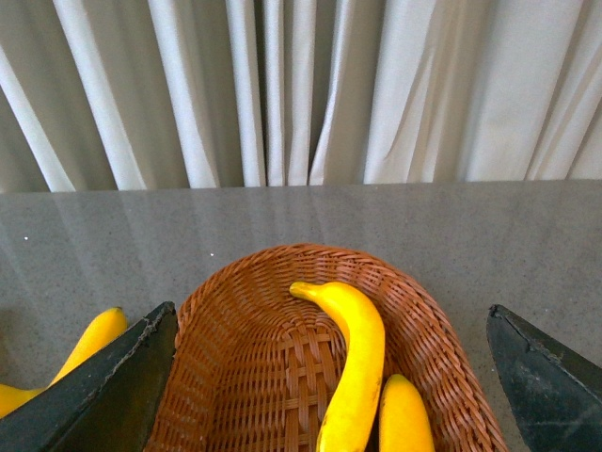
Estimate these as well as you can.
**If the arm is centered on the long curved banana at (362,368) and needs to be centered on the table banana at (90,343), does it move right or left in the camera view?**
left

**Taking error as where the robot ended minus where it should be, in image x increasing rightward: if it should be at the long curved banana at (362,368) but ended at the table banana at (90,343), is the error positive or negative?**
negative

